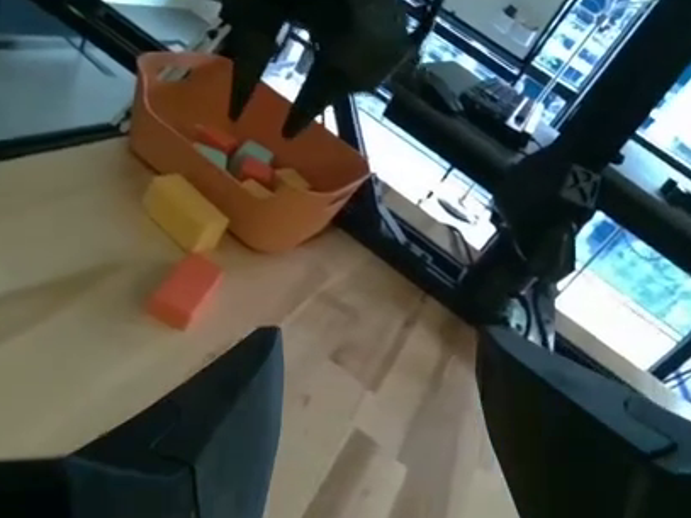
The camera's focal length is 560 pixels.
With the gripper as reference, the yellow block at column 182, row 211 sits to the left.
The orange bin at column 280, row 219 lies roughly 34.5 cm from the fingertips.
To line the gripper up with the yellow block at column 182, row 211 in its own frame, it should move 12.5 cm to the left and 5.9 cm down.
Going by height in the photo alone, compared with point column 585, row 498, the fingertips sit higher.
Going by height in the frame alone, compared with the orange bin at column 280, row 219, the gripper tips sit lower.
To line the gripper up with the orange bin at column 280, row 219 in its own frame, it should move 5.6 cm to the left and 7.5 cm down.
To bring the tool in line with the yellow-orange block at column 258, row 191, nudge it left.
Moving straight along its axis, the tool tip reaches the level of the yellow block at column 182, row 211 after 30.0 cm.
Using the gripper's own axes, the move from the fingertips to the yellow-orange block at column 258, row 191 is 7.3 cm to the left, 5.3 cm down and 34.0 cm forward.
